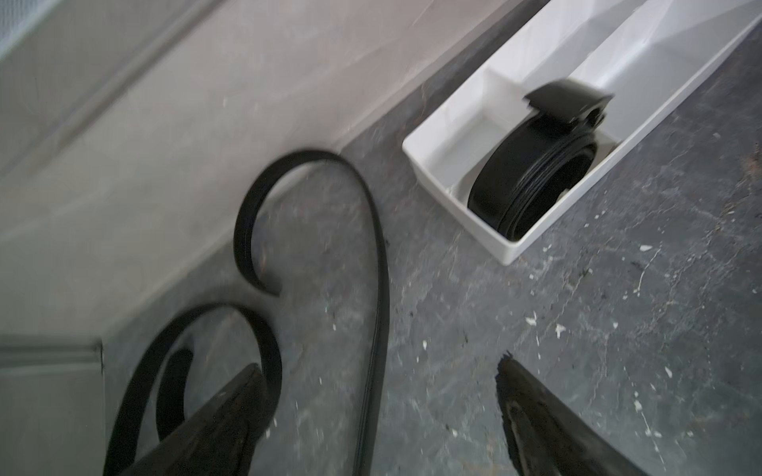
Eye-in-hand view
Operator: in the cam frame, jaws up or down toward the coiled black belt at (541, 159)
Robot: In the gripper's camera frame, the direction toward the coiled black belt at (541, 159) is up.
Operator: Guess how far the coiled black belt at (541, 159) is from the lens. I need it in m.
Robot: Along the camera's viewing axis, the coiled black belt at (541, 159) is 0.205 metres out.
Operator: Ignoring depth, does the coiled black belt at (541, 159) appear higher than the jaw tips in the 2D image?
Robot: Yes.
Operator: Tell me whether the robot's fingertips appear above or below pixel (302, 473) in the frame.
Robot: The robot's fingertips appear above pixel (302, 473) in the frame.
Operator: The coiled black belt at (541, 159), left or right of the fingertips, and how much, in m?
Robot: I need to move sideways to line up with the coiled black belt at (541, 159), and the move is 0.123 metres to the right.
